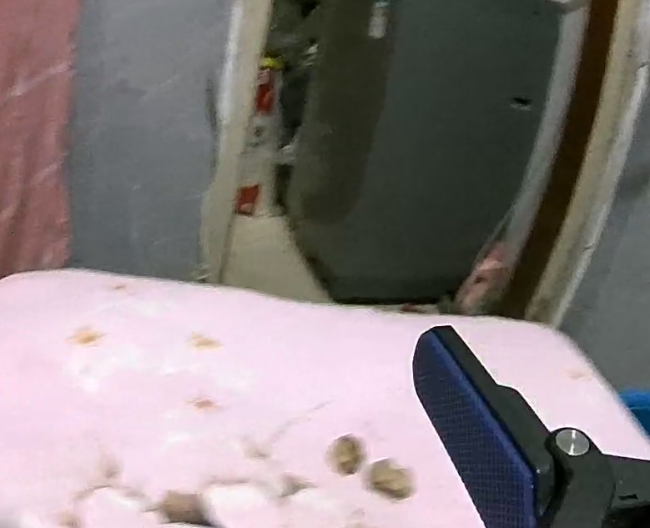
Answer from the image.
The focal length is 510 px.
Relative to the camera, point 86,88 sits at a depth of 23.2 in.
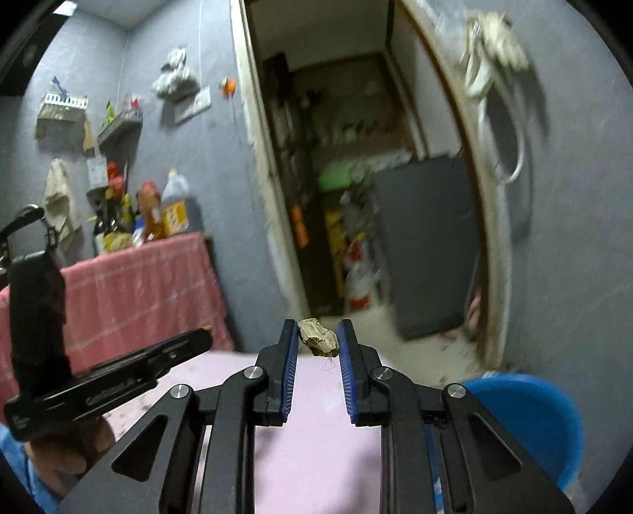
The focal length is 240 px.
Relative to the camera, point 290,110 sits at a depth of 56.4 in.
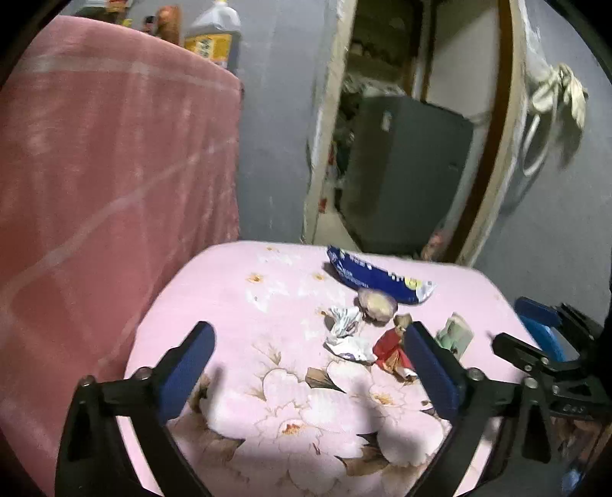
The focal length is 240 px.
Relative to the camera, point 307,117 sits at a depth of 21.0 in.
